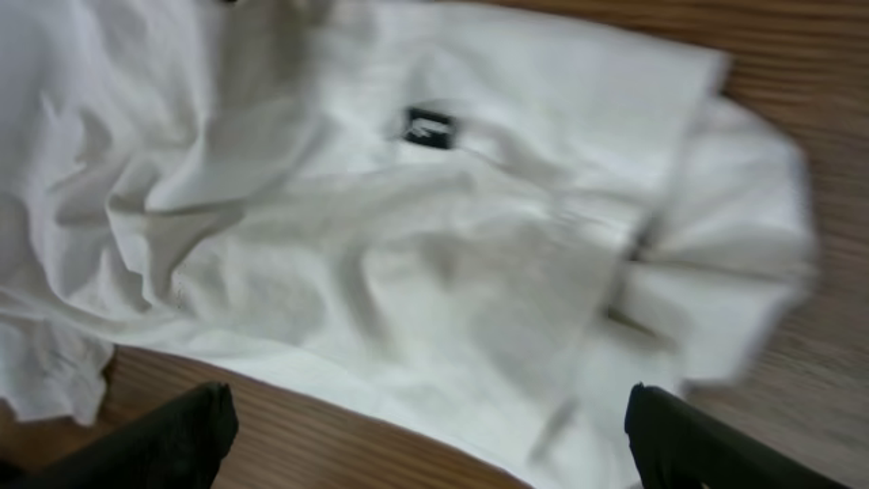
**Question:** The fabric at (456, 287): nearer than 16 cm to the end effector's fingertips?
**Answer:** Yep

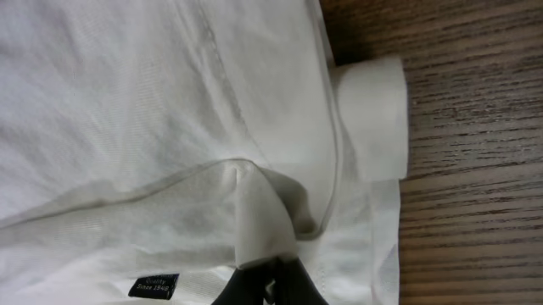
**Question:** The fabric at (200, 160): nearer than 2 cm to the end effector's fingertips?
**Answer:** Nope

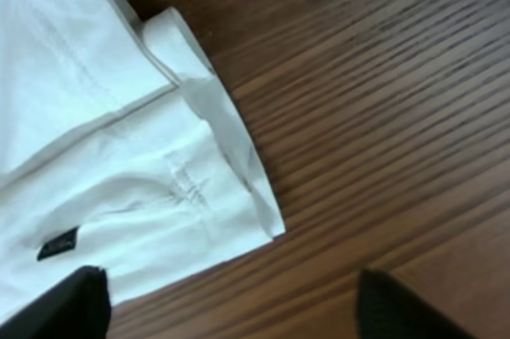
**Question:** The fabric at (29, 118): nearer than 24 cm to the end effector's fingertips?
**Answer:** Yep

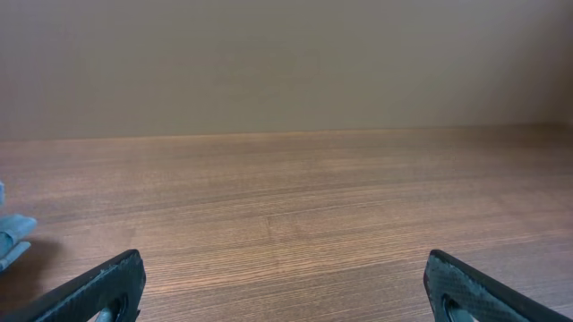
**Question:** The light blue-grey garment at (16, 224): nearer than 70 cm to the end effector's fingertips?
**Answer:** Yep

